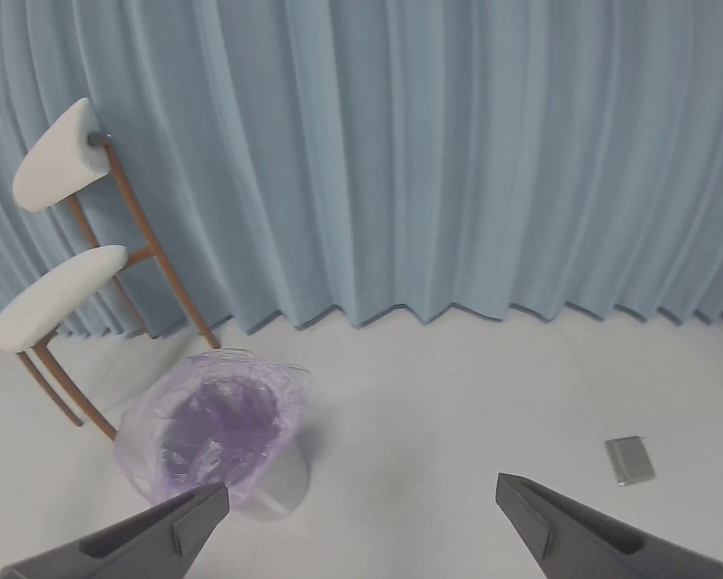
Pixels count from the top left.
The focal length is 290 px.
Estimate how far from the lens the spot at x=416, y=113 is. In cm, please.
58.6 centimetres from the camera.

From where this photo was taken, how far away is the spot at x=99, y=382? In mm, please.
808 millimetres or so.

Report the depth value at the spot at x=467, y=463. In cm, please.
Somewhere near 50.2 centimetres.

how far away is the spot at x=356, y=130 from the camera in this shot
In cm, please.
Close to 59.3 centimetres.

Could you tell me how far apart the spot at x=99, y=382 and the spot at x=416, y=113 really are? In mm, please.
The distance is about 1308 millimetres.

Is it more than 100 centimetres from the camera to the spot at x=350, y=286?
no

